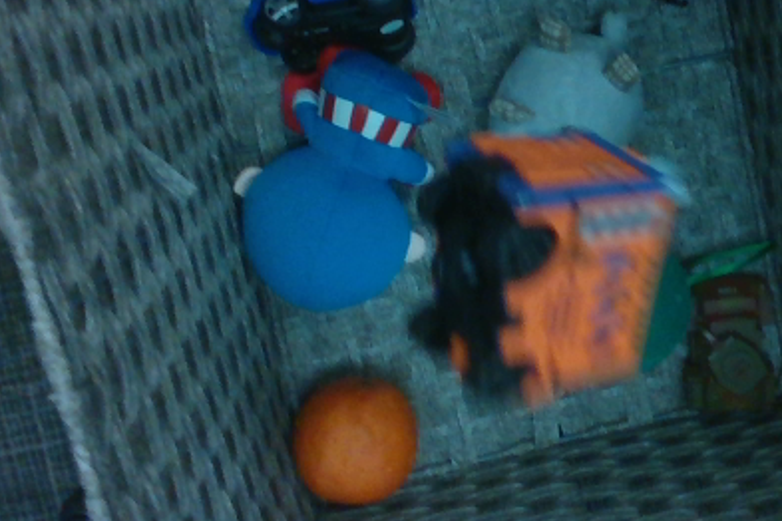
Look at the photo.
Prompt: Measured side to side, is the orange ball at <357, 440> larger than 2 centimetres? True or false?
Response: true

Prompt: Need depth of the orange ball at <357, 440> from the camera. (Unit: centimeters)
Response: The orange ball at <357, 440> sits about 42.8 centimetres away.

